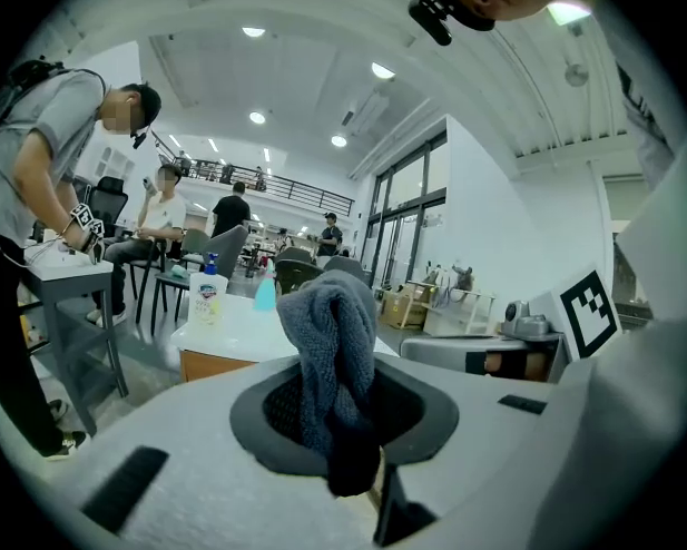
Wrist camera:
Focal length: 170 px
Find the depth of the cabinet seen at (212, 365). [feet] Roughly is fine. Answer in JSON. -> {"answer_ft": 1}
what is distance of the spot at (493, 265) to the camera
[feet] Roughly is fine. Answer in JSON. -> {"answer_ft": 6}
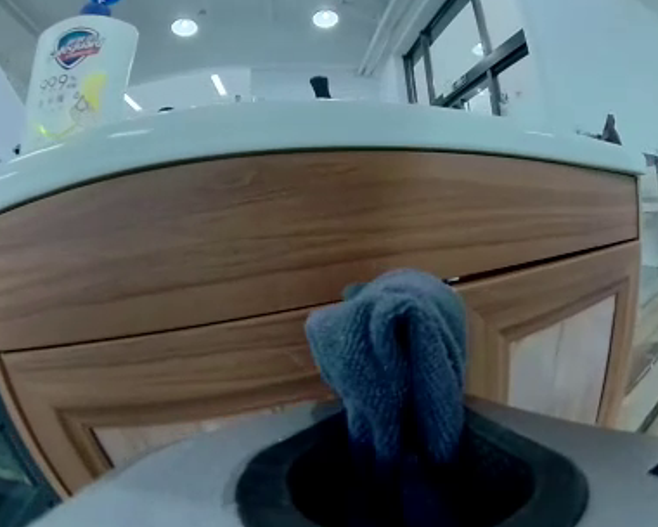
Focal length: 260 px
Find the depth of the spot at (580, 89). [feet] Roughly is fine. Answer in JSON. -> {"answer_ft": 4}
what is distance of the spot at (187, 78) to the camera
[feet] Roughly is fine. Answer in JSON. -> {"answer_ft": 15}
